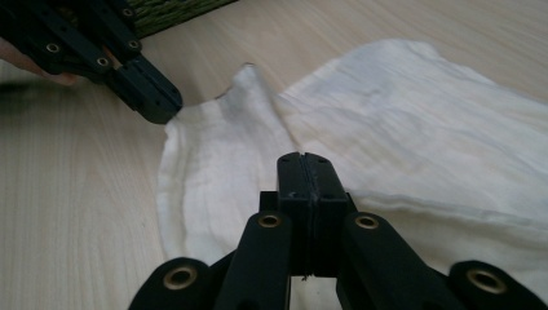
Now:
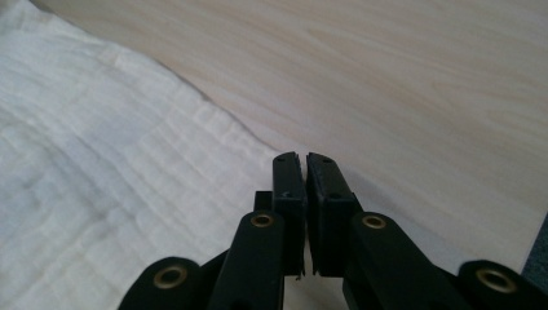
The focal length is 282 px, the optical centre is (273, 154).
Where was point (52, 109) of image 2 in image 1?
[503, 160]
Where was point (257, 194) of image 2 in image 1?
on the gripper
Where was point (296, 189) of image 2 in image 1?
on the gripper
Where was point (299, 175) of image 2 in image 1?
on the gripper
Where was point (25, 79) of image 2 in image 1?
[458, 122]
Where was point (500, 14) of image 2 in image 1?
out of view
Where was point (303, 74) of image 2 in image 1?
out of view
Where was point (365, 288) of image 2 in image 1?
on the gripper
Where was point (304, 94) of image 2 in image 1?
out of view
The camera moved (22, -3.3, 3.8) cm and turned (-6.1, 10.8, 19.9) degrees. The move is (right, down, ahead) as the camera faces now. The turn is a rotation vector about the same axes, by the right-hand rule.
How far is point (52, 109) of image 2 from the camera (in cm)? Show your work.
Match in image 1: (503, 160)
Lens distortion: small
Corrected for the turn = (503, 160) rotated by (6.1, -10.8, -19.9) degrees = (414, 69)
Disparity in x = 414 - 52 = 362 px
Pixels from centre = 414 - 273 = 141 px
Depth = (focal length * move right - pixels from centre * move ahead) / disparity = (282 * 22 - 141 * 3.8) / 362 = (6204 - 535.8) / 362 = 5668.2 / 362 = 15.7 cm
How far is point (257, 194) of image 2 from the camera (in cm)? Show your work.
Match in image 1: it moves with the camera, so can't triangulate
Depth ~ 8.8 cm
